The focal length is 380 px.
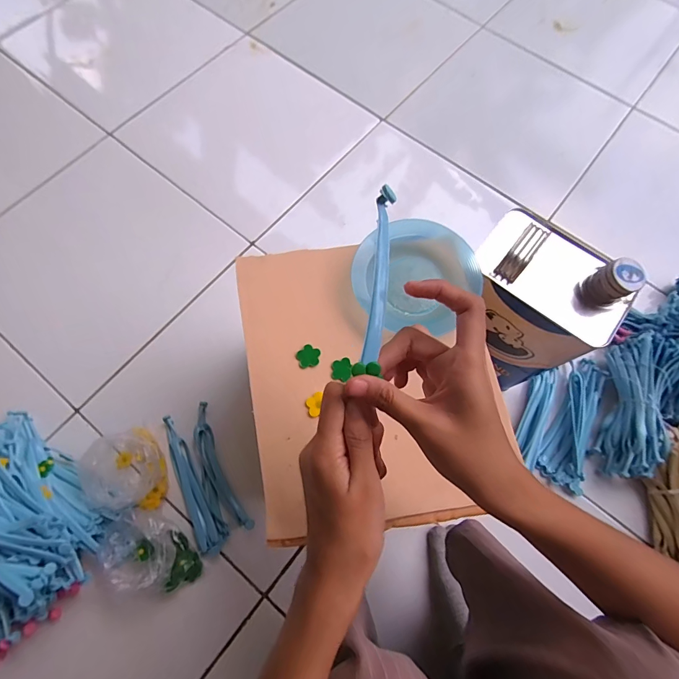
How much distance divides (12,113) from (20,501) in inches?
36.33

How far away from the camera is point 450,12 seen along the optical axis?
0.870 m

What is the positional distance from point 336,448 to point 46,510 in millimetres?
459

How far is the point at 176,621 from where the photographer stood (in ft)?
1.664

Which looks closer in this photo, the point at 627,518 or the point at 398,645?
the point at 398,645

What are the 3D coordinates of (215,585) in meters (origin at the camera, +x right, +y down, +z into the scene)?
(-0.173, 0.343, 0.525)

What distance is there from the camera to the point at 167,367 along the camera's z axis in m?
0.641

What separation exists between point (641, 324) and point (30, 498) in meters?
0.900

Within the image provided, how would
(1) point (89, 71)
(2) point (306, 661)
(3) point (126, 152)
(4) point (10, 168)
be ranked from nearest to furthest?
(2) point (306, 661) < (3) point (126, 152) < (1) point (89, 71) < (4) point (10, 168)

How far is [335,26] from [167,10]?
0.393 m

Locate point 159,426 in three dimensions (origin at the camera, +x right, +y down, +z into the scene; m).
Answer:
(-0.283, 0.137, 0.592)

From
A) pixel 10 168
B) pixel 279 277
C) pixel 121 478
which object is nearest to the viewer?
pixel 279 277

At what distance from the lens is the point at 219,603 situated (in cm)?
52.0

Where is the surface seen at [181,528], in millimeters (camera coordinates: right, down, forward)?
(-225, 270, 538)

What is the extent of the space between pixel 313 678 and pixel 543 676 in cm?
14.7

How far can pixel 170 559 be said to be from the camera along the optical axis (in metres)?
0.477

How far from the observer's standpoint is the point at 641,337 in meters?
0.568

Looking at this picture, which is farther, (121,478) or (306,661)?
(121,478)

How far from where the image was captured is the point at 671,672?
0.193 meters

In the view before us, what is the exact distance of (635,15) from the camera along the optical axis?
3.111 ft

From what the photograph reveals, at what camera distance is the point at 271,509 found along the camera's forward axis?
32.9cm

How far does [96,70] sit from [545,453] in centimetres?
115.5

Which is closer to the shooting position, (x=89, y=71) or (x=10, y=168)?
(x=89, y=71)
